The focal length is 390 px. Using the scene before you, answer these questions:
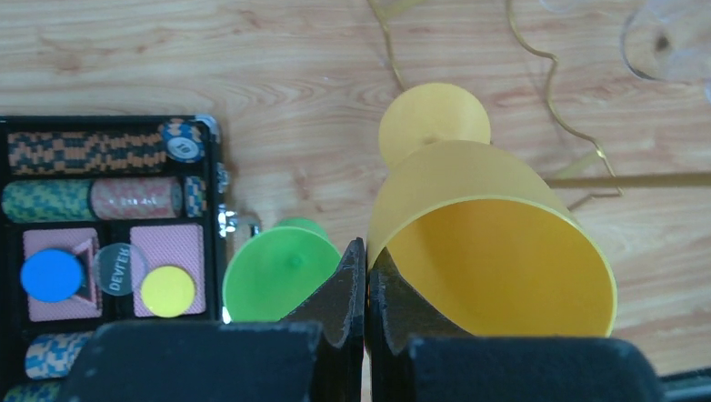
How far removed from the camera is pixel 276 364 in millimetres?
32

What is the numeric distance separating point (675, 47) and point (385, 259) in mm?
560

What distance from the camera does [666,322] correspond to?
0.474 m

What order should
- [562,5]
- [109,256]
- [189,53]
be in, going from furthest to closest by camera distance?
1. [562,5]
2. [189,53]
3. [109,256]

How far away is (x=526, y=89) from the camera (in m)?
0.448

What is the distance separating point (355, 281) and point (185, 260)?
0.333 metres

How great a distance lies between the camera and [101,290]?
38.6 centimetres

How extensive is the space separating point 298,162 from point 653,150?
1.415ft

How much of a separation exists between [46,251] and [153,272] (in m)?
0.097

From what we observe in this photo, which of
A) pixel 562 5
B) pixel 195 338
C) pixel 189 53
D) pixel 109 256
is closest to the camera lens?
pixel 195 338

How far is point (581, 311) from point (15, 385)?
473 millimetres

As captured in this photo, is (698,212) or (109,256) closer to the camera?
(109,256)

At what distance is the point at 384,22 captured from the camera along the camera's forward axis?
428mm

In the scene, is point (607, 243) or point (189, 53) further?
point (607, 243)

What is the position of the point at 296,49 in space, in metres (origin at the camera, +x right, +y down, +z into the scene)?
(-0.062, -0.160, 0.420)

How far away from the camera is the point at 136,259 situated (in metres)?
0.384

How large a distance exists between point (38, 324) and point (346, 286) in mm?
423

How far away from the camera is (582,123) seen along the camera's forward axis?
1.498ft

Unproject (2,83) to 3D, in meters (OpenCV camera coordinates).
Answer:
(-0.340, -0.113, 0.391)

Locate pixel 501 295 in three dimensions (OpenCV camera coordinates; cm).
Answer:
(6.0, 3.9, 15.9)

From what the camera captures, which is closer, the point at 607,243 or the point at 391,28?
the point at 391,28

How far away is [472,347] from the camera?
0.108 ft

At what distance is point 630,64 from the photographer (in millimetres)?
461
